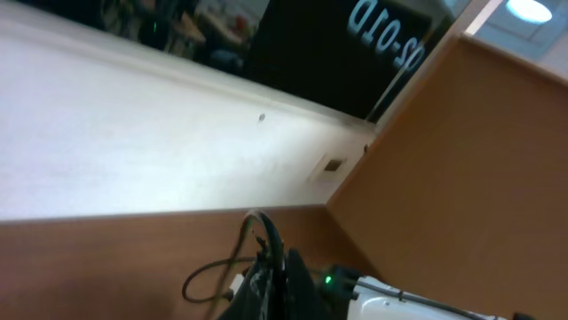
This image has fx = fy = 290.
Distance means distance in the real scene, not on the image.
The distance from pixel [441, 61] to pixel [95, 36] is 98cm.
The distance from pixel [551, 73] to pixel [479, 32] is 31cm.
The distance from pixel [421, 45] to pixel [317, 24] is 45cm.
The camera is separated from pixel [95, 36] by 46cm.
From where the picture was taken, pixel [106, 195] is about 62cm away.
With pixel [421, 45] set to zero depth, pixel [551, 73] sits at -20cm.
